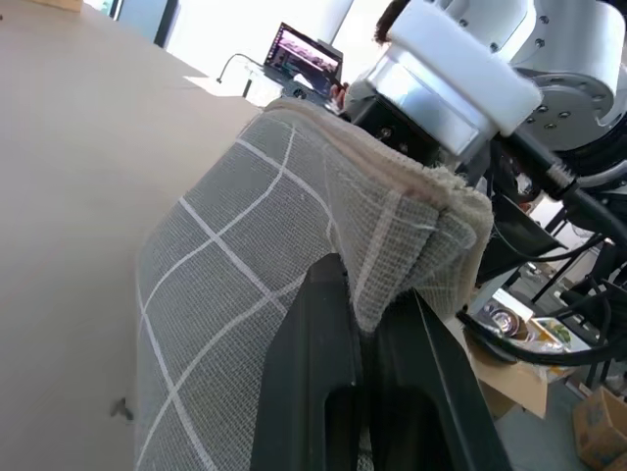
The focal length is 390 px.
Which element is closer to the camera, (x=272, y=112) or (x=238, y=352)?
(x=238, y=352)

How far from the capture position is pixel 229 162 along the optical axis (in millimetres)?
166

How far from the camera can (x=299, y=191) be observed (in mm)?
125

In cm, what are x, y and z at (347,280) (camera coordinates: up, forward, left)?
(-0.8, 7.1, -0.6)

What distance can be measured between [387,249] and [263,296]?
0.053 metres

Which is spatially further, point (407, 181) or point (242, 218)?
point (242, 218)

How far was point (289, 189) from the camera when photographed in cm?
12.9

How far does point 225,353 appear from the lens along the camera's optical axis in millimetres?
98

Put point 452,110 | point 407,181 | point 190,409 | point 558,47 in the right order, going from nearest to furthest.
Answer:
point 407,181
point 190,409
point 452,110
point 558,47

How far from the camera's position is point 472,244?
0.070 metres

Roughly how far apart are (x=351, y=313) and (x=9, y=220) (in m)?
0.192

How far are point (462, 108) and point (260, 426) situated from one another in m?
0.115

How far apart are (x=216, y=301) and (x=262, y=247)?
0.021m

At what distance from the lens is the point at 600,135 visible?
0.228 metres

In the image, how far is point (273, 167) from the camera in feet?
0.464

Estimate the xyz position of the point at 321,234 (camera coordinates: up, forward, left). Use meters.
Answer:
(0.001, 0.111, -0.002)

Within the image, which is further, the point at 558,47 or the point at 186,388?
the point at 558,47

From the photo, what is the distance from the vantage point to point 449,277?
0.074 meters

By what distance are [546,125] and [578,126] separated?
0.018 meters

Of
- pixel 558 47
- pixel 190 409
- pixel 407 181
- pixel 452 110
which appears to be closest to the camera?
pixel 407 181

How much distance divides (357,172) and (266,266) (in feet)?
0.161

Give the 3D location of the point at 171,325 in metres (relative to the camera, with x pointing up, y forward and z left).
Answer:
(-0.027, 0.120, 0.044)

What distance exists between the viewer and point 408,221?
0.206 ft
